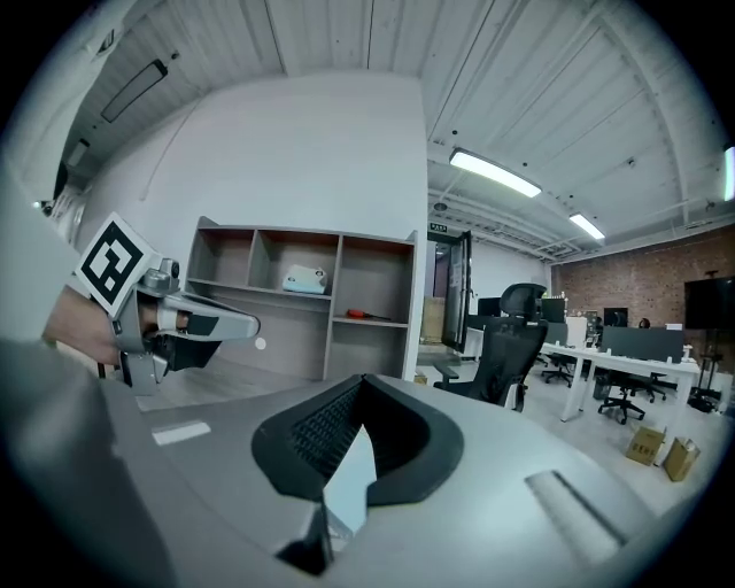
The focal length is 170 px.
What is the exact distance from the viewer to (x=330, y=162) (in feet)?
2.304

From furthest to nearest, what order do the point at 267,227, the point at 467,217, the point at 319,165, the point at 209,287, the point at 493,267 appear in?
1. the point at 493,267
2. the point at 467,217
3. the point at 319,165
4. the point at 209,287
5. the point at 267,227

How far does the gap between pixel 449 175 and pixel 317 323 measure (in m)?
2.474

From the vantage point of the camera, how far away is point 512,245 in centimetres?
310.3

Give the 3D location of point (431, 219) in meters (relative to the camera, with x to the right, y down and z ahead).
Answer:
(1.261, -1.380, 3.170)

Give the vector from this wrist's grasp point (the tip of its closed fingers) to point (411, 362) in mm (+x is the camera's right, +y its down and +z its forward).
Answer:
(186, 238, 550)

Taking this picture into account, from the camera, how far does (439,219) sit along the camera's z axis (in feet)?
10.348

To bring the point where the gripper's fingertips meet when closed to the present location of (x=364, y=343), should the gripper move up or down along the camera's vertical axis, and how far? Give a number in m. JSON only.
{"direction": "down", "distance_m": 0.158}

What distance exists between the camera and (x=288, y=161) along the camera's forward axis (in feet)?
2.270

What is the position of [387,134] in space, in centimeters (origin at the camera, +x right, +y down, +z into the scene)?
(10.8, -81.8, 73.3)

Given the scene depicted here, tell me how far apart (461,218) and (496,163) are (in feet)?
6.312

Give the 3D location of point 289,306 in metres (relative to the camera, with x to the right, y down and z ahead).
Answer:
(-0.301, 0.063, 0.644)

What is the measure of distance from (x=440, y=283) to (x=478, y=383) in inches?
125.31

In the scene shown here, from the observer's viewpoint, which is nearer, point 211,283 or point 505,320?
point 211,283

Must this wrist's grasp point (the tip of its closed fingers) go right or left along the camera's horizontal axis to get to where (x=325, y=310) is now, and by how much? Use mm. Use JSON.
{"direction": "left", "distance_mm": 152}

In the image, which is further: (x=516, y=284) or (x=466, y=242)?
(x=466, y=242)

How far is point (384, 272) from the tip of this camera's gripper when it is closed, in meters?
0.591

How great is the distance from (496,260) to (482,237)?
675 millimetres

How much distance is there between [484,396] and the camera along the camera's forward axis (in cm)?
78.5

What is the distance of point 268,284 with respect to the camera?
2.134 feet

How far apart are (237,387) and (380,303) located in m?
0.599

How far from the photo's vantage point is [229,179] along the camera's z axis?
2.200 ft

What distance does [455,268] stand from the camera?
327.0 centimetres

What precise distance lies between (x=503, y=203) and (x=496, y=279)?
1.683 meters

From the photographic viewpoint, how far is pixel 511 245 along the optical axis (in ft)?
10.191

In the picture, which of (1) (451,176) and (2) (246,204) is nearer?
(2) (246,204)

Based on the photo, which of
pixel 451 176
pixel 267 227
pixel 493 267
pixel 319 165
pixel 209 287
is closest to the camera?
pixel 267 227
